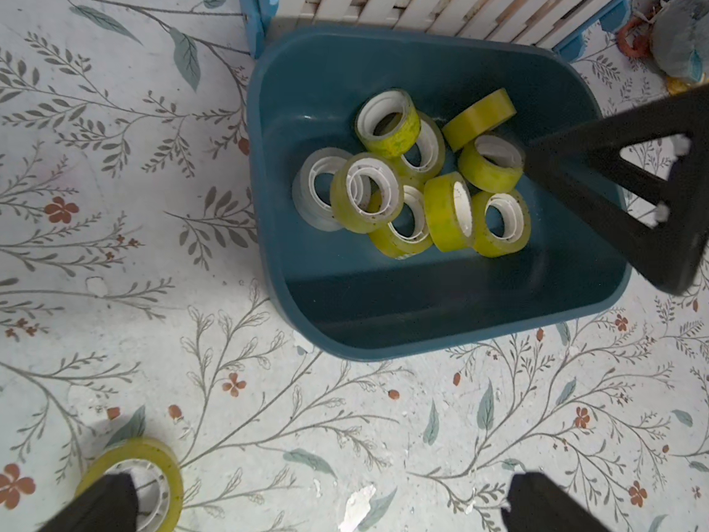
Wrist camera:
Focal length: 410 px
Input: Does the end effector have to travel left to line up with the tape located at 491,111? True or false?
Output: false
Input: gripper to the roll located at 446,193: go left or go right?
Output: right
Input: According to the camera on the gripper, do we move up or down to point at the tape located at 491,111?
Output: up
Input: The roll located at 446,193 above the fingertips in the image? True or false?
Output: true
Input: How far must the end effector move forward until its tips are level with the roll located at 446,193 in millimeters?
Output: 191
